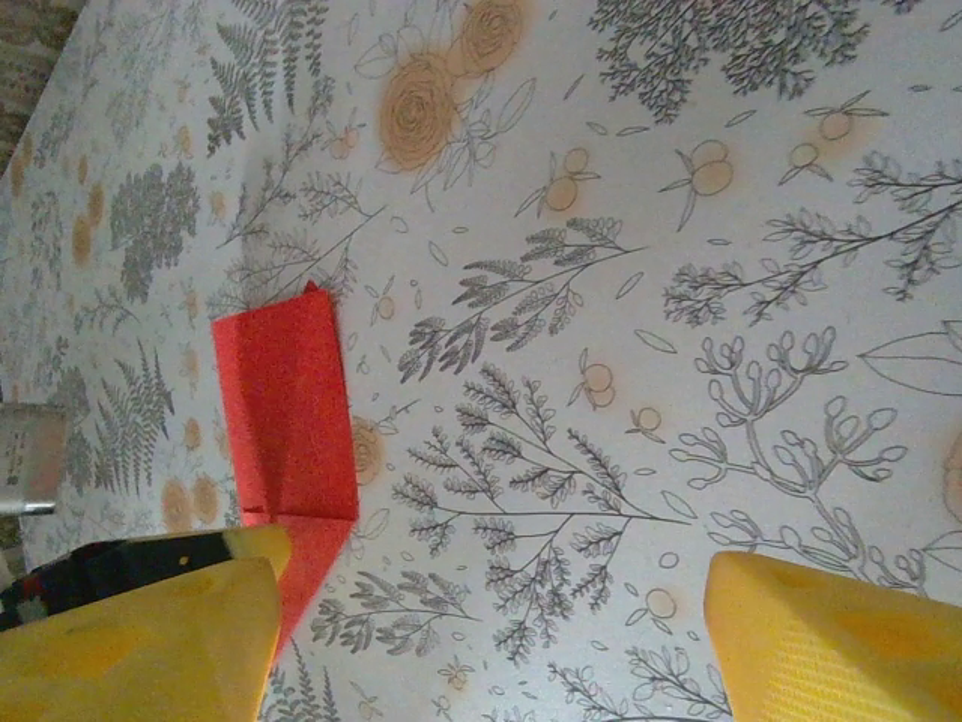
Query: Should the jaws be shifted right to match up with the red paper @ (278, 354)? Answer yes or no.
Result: No.
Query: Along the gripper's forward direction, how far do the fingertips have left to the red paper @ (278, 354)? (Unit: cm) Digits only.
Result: 19.2
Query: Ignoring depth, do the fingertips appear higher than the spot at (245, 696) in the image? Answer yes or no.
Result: Yes.
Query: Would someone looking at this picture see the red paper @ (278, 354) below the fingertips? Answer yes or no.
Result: No.
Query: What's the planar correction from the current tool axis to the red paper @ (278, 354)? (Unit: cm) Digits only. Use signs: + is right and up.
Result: [-10.1, -4.7]
